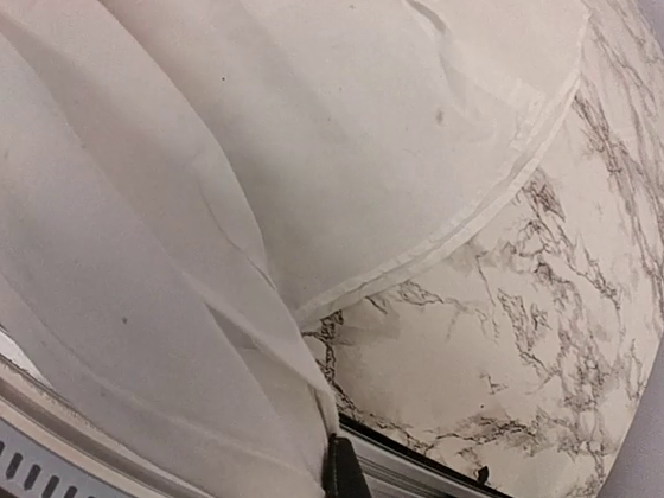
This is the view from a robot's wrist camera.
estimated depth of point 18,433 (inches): 5.6
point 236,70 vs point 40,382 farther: point 236,70
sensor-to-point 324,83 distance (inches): 7.9
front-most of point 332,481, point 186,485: point 332,481
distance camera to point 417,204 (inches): 8.7
